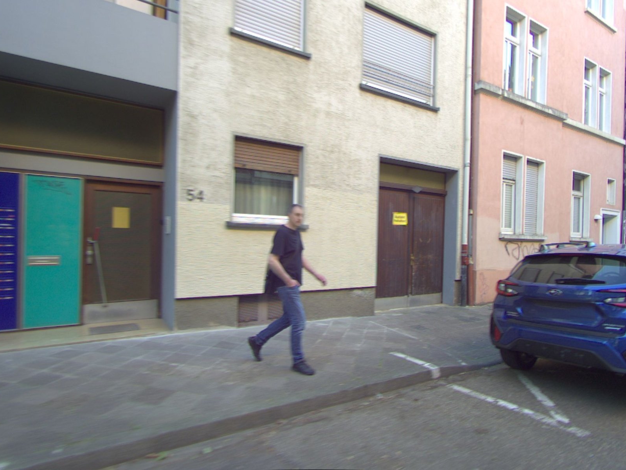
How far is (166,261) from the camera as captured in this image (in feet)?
18.7

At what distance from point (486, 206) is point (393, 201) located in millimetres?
2527

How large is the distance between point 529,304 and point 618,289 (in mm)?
806

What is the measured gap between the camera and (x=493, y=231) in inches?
360

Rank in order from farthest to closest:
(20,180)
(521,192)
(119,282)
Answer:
(521,192) > (119,282) > (20,180)

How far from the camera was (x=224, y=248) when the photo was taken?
577 cm

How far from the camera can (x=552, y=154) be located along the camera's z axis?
10.6m

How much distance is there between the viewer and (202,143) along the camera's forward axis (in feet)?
18.2

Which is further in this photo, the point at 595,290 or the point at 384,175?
the point at 384,175

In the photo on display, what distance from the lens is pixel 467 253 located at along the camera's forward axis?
8.71 m

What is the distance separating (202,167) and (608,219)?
14.2m

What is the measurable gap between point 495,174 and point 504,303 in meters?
5.60

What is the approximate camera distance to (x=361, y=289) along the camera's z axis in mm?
7239

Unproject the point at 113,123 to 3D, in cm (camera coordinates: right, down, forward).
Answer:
(-294, -158, 572)

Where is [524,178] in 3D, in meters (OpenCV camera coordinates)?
(5.59, -1.42, 10.14)

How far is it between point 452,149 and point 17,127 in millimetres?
7773

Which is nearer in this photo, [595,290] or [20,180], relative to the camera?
[595,290]

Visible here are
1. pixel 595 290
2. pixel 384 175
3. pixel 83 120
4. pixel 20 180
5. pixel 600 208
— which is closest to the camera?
pixel 595 290

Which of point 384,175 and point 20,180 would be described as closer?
point 20,180

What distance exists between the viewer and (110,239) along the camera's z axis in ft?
19.0

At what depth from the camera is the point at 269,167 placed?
21.3ft

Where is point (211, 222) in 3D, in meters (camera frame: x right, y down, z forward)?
(-1.48, -0.18, 5.64)

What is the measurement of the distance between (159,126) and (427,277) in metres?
6.14
